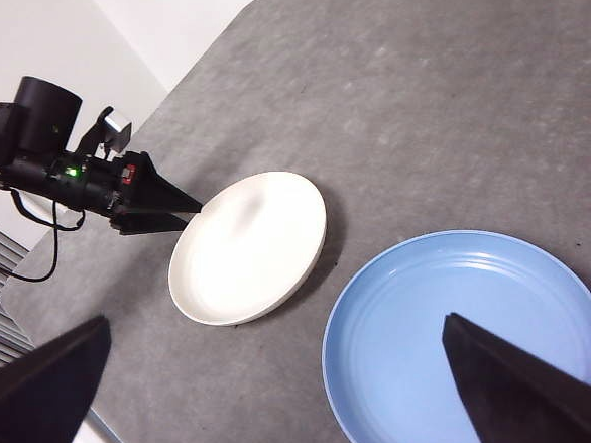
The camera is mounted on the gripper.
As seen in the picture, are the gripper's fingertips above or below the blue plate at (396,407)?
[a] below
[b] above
b
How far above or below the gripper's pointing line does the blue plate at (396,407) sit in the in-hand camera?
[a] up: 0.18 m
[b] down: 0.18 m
b
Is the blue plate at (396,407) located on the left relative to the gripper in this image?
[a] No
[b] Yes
a
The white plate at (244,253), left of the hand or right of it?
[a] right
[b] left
b
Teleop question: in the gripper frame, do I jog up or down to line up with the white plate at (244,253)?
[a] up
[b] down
b
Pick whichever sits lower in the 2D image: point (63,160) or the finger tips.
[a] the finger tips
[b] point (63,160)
a
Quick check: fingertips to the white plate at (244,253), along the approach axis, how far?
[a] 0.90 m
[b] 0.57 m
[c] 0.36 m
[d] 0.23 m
c
